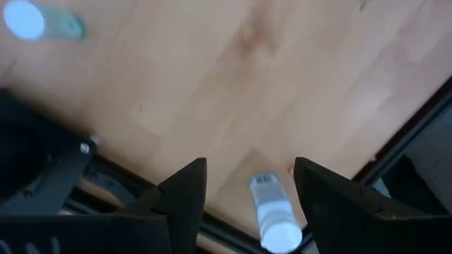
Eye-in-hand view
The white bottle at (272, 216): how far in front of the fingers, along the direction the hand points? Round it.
about 9 centimetres

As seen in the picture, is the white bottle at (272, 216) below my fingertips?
yes

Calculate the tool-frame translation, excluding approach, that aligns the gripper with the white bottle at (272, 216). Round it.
3 centimetres right; 10 centimetres down

